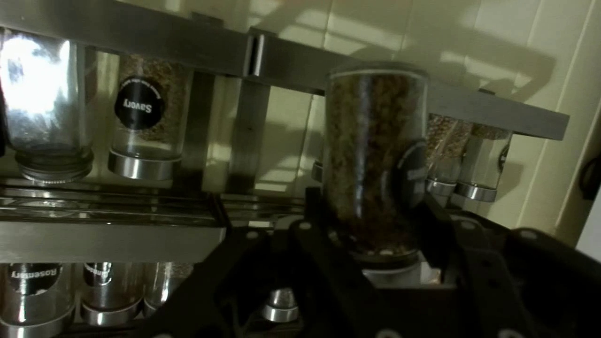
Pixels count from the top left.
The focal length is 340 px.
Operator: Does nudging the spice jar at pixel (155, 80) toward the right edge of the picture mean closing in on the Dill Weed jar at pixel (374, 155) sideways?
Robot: Yes
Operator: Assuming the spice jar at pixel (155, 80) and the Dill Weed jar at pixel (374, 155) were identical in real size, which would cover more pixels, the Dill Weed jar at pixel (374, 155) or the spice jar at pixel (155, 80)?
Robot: The Dill Weed jar
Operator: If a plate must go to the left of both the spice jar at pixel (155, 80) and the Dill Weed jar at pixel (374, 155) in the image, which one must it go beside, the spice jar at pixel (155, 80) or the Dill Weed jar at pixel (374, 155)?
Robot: The spice jar
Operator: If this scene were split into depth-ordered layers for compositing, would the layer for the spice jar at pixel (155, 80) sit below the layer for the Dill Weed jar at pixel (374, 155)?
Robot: Yes
